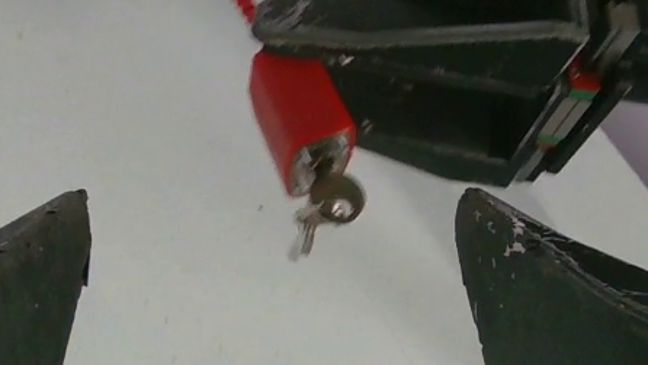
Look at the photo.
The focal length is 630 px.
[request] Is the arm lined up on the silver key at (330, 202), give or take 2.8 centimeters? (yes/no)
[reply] yes
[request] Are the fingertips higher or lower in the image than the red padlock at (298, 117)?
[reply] lower
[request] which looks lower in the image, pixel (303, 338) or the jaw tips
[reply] pixel (303, 338)
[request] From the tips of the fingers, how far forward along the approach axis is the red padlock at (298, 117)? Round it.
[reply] about 2 centimeters
